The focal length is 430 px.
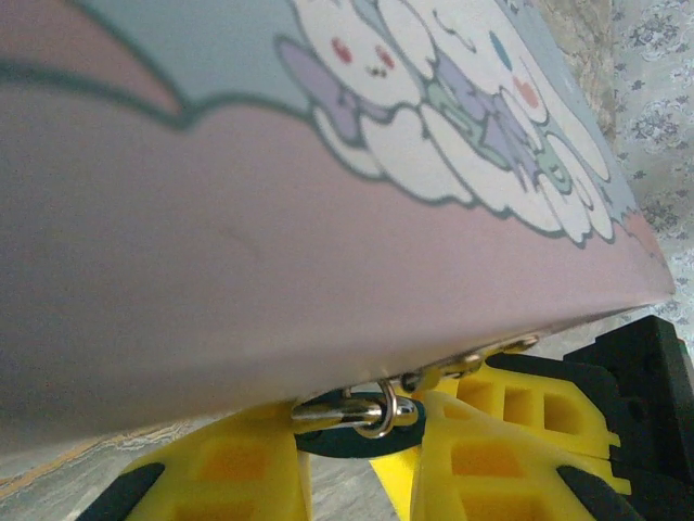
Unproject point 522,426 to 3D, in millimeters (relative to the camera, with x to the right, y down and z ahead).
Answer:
(46, 45, 115)

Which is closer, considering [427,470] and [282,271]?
[282,271]

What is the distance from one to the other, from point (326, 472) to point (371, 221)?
0.17 m

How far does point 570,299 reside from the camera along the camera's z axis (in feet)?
0.27

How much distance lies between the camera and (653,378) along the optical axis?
13.0 centimetres

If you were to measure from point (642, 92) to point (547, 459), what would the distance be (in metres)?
0.65

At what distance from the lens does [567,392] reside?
0.393 feet

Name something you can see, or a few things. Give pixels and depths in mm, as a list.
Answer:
- padlock (349, 443): 89 mm

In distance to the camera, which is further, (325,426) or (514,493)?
(325,426)

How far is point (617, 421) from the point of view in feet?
0.39

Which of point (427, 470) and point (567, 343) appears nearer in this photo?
point (427, 470)

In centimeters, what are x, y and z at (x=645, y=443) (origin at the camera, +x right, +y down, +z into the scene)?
(8.2, 5.1, 11.7)

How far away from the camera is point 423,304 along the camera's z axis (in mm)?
55

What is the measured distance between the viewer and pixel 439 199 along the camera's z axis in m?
0.06

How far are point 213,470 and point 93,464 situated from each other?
3.06 inches

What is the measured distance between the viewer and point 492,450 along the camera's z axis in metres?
0.07

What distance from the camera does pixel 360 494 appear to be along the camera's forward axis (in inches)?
7.96

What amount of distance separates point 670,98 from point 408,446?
0.64 metres
